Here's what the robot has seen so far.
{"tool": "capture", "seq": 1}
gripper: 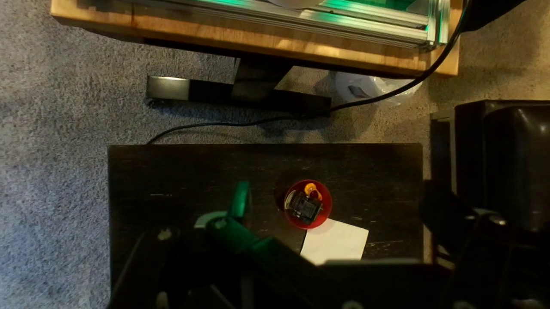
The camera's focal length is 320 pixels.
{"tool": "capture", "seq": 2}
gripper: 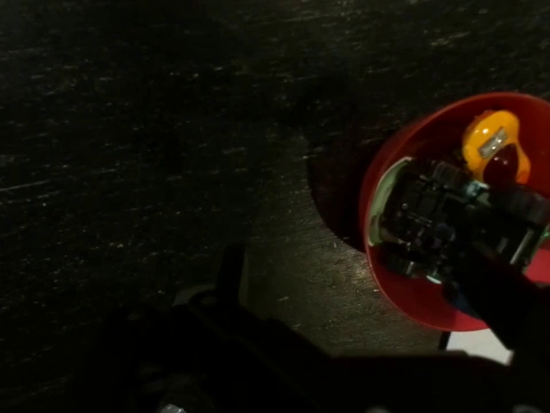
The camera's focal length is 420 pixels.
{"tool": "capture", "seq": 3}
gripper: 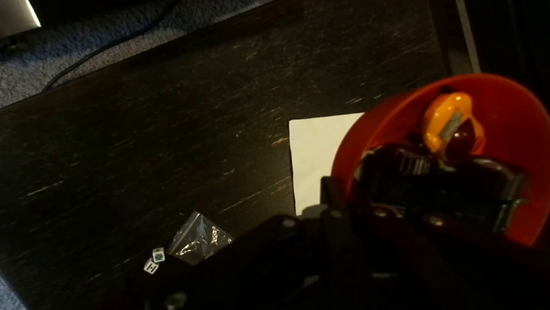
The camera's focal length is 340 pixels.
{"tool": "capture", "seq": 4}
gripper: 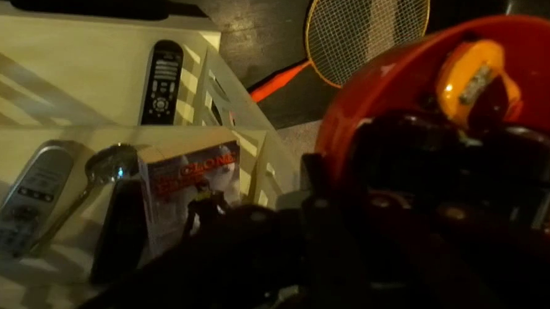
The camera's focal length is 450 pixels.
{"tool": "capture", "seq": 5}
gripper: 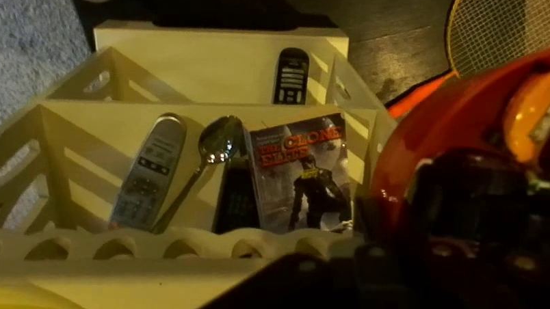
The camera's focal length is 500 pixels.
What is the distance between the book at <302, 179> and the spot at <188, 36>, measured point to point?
Approx. 42.6 cm
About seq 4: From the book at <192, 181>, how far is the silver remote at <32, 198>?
Approx. 16.6 cm
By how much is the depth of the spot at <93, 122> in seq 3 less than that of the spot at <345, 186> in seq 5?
8.1 cm
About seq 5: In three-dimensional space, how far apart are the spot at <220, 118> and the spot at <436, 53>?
Approx. 59.9 cm
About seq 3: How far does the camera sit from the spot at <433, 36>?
Approx. 60.9 cm
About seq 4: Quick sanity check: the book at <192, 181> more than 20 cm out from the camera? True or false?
True
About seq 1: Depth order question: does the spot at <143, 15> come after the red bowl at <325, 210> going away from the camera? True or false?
False
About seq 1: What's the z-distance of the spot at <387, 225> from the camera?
Approx. 84.6 cm
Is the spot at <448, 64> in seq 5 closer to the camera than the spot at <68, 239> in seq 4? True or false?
False
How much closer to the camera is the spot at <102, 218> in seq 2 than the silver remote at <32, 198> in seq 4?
22.6 cm
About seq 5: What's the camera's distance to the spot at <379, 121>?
Approx. 57.7 cm
